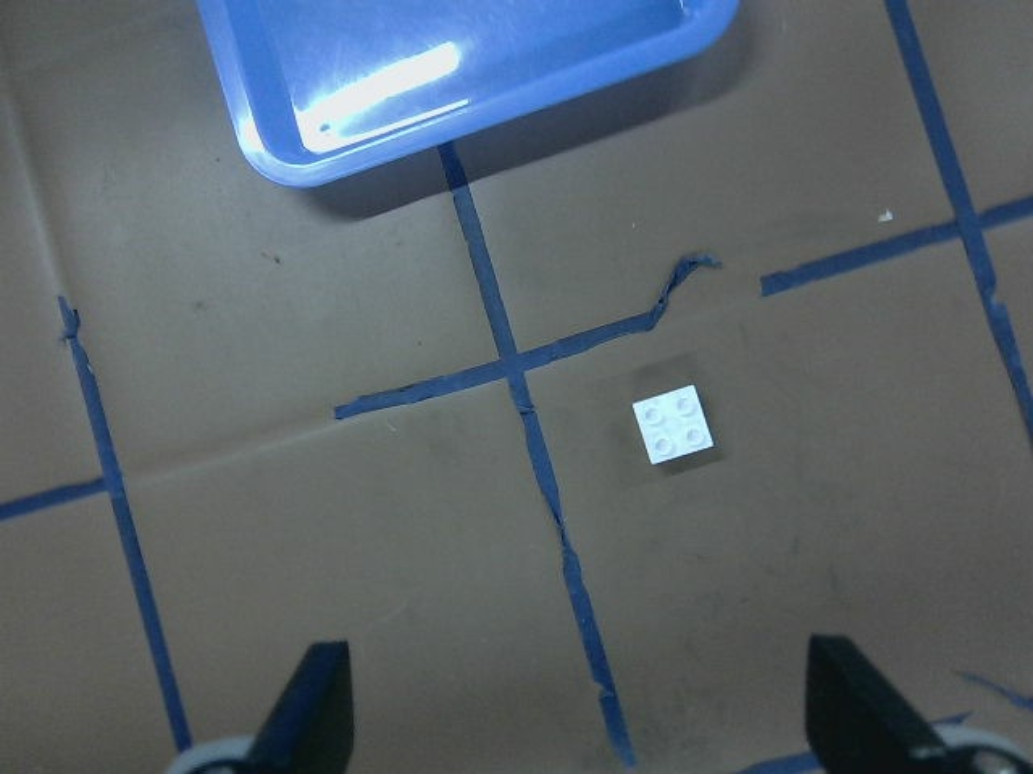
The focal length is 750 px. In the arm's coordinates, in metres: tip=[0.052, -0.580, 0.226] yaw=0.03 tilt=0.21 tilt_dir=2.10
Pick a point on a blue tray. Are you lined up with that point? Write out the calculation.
Blue tray: pixel (342, 87)
Going straight down, the gripper lands at: (592, 529)
Offset right in the picture ≈ -0.129 m
Offset up in the picture ≈ 0.242 m
Picture right, in the arm's axes = (cos(yaw), sin(yaw)) = (cos(0.03), sin(0.03)) = (1.000, 0.030)
Picture up, in the arm's axes = (-sin(yaw), cos(yaw)) = (-0.030, 1.000)
Move = offset right · picture right + offset up · picture up = -0.129 · (1.000, 0.030) + 0.242 · (-0.030, 1.000) = (-0.136, 0.238) m
New position = tip + move = (0.052, -0.580) + (-0.136, 0.238) = (-0.084, -0.342) m
Distance to move = √((-0.136)² + 0.238²) = 0.274 m
Lined up (within 0.02 m)? 0.274 ≥ 0.02, so no
